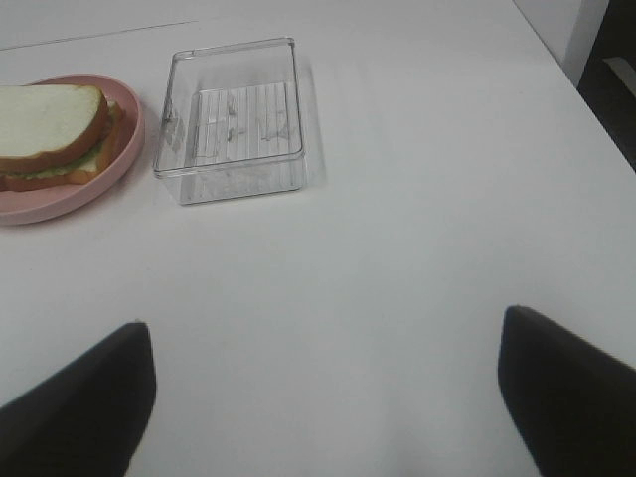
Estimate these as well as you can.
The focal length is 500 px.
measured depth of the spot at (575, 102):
497 mm
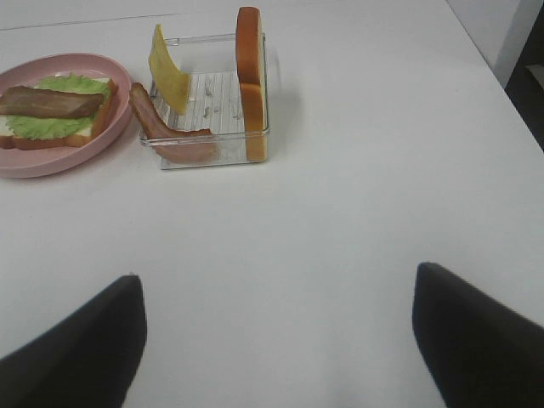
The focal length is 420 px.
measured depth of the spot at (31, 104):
491 mm
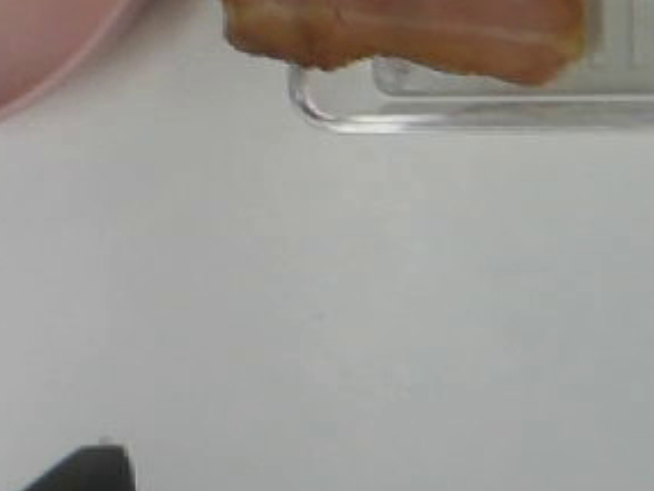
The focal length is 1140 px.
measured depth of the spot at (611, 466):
324 mm
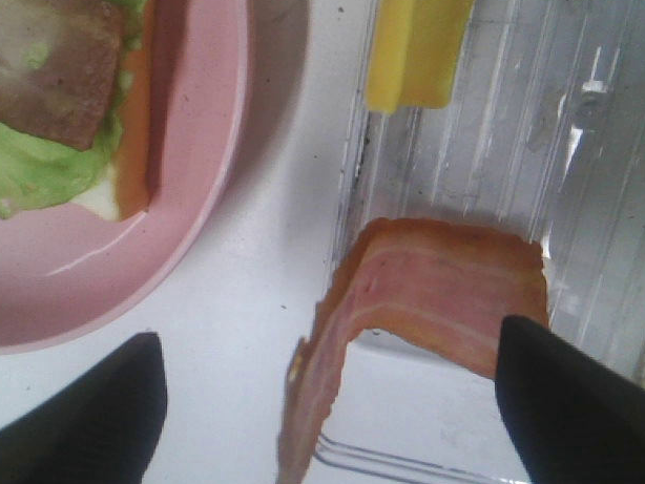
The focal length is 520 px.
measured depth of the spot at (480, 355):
157 mm
